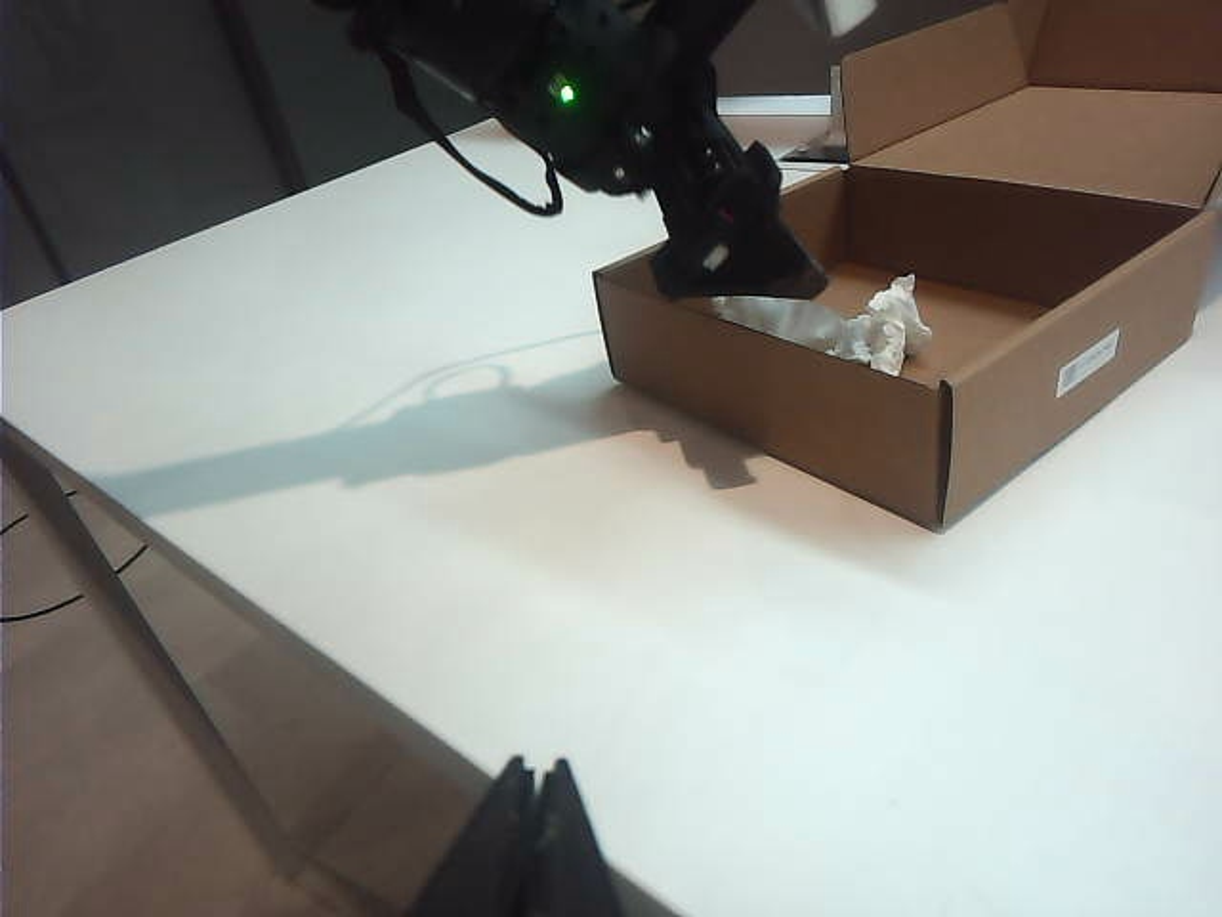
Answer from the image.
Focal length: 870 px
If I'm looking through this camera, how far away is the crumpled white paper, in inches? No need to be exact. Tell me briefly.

Around 16 in.

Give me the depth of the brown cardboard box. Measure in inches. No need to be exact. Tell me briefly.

Roughly 17 in from the viewpoint.

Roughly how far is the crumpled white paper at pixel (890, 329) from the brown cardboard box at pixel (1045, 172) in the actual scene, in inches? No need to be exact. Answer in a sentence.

My estimate is 5 in.

